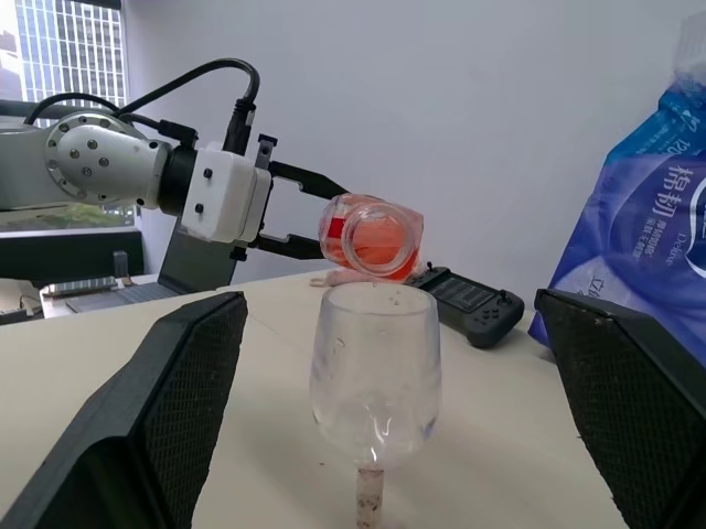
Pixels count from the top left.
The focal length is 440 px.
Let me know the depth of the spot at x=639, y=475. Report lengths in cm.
6.8
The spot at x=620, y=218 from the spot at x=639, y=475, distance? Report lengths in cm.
51.5
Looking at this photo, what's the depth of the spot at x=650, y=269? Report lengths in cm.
45.7
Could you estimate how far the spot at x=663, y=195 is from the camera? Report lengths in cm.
47.4
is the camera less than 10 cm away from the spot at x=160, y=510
yep
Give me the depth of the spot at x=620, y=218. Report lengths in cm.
49.9
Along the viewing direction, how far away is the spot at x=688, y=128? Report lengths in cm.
51.4
